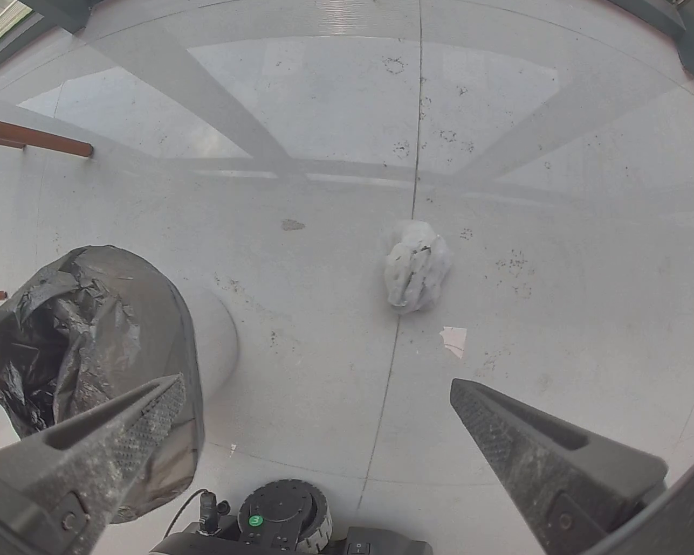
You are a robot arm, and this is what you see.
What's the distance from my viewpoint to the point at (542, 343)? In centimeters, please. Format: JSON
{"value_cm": 35.4}
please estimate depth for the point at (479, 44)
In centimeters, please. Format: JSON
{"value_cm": 29.2}
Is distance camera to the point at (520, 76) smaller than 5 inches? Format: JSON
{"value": false}
